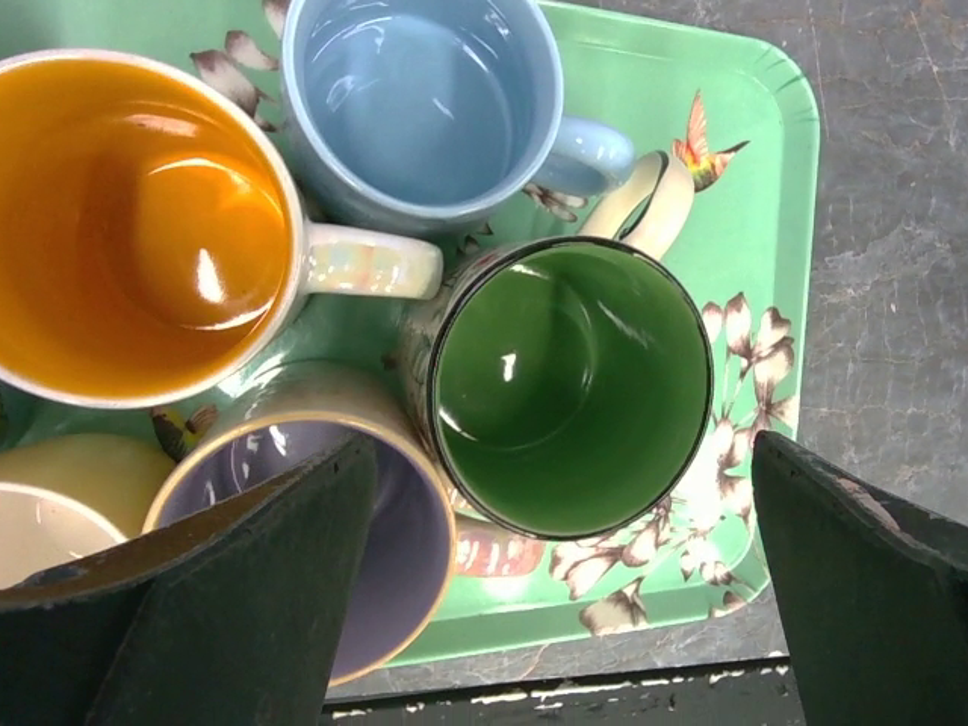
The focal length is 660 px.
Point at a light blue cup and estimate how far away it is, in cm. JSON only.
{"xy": [416, 91], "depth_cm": 28.6}
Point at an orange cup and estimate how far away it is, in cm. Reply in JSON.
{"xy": [99, 227], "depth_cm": 24.3}
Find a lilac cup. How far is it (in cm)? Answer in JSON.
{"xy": [409, 530], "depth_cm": 21.7}
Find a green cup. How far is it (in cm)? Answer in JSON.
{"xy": [567, 386], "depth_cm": 31.7}
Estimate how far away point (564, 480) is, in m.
0.256
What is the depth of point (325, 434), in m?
0.287
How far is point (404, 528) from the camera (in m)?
0.219
